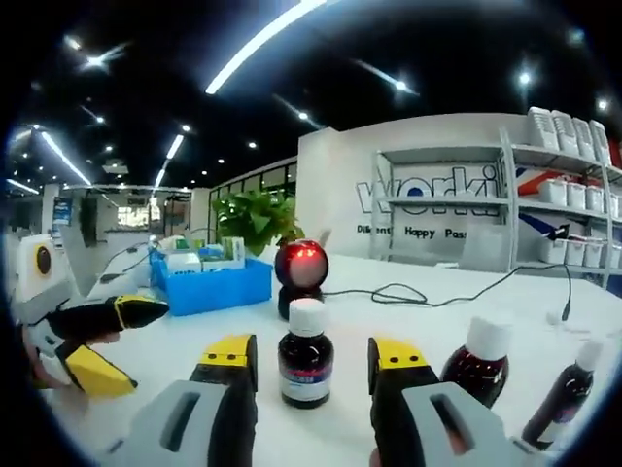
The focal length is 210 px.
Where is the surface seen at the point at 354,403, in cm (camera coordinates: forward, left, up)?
(14.8, -3.3, -15.4)

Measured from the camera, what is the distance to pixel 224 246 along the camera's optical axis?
463mm

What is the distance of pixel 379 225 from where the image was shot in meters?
2.649

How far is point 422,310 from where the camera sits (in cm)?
36.6

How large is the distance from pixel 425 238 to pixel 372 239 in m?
0.747

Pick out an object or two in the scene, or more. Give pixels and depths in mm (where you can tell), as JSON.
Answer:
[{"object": "medicine bottle", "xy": [304, 355], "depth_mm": 142}, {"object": "blue bin", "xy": [209, 282], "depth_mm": 326}, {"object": "broad white table", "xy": [408, 311], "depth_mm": 367}, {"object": "red light", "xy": [299, 277], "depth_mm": 322}, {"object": "black cable", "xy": [425, 301]}, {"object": "green plant", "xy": [255, 216], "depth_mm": 632}]

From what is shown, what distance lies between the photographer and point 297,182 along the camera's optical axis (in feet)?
11.456

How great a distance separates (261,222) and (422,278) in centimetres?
56.4

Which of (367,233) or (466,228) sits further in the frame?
(367,233)

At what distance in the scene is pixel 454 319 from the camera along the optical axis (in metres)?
0.307

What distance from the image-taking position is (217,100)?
2.281 metres

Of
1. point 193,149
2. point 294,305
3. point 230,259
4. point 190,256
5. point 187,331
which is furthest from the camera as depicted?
point 193,149

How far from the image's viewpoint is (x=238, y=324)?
0.301m

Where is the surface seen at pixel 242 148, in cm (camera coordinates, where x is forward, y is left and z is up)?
(404.4, 170.4, 203.3)

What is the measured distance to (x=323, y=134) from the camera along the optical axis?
314.1 cm

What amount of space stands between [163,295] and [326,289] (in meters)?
0.402

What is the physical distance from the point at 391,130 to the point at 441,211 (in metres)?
1.297

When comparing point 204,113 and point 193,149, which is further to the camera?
point 193,149
